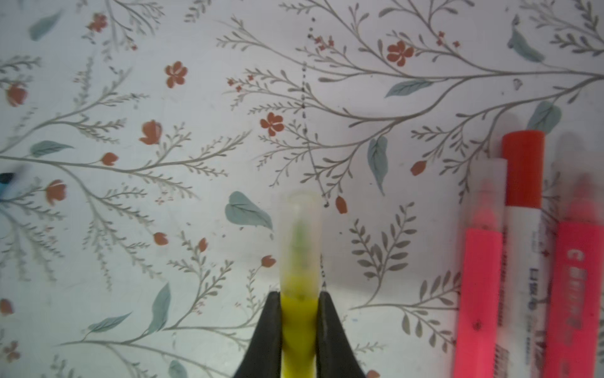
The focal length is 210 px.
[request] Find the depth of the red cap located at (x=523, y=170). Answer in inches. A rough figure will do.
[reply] About 4 in
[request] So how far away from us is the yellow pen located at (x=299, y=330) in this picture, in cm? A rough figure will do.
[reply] About 7 cm
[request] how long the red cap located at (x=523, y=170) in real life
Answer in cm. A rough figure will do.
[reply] About 4 cm
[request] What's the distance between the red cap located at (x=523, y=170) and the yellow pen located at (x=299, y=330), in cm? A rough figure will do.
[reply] About 13 cm
